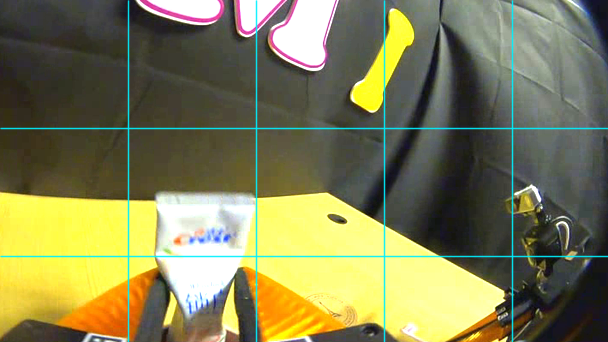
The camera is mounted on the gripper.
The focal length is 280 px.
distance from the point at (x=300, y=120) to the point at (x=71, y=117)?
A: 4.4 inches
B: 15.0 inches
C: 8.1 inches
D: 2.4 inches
B
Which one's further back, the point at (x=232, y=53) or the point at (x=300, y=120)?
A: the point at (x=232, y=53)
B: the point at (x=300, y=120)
B
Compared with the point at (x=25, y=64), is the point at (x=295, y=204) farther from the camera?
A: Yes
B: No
A
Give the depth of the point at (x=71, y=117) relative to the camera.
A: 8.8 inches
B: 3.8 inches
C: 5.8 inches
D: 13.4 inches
A
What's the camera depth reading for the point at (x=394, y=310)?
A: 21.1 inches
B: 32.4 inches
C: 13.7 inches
C
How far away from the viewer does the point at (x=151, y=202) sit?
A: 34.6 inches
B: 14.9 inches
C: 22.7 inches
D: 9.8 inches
B
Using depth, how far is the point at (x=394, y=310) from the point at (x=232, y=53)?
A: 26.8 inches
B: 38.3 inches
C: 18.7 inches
C
